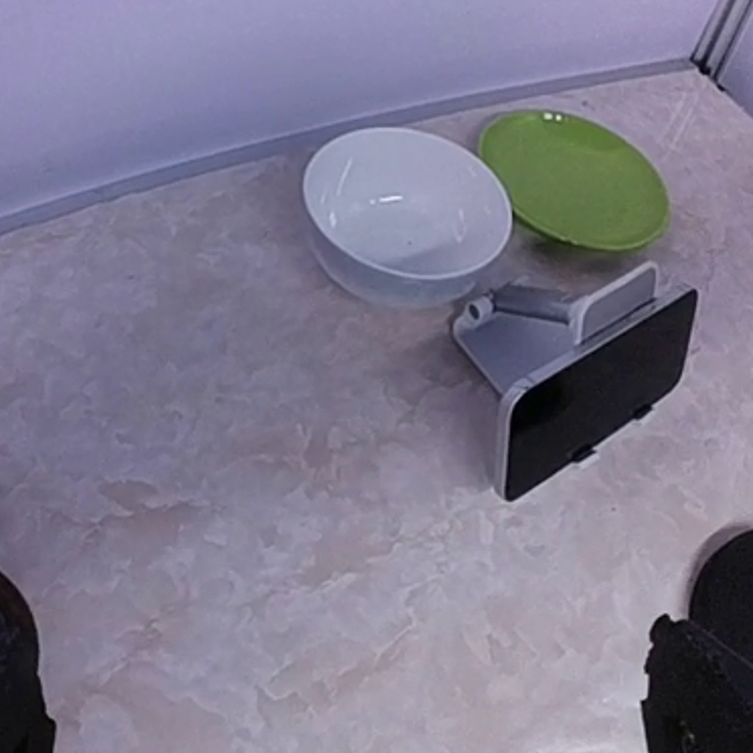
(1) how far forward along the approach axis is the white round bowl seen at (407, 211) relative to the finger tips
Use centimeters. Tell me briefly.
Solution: Roughly 35.5 cm ahead of the tips.
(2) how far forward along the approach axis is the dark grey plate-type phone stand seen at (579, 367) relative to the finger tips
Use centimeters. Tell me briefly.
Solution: Roughly 21.1 cm ahead of the tips.
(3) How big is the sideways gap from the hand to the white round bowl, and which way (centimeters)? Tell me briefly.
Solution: Estimate: 4.4 cm right.
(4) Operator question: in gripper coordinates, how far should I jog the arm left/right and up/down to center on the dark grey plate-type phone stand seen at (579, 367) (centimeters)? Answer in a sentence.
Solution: It's 11.1 cm right and 6.9 cm down.
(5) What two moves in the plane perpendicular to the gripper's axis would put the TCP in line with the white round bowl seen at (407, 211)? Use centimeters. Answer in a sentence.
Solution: The gripper should go 4.4 cm right and 4.2 cm down.
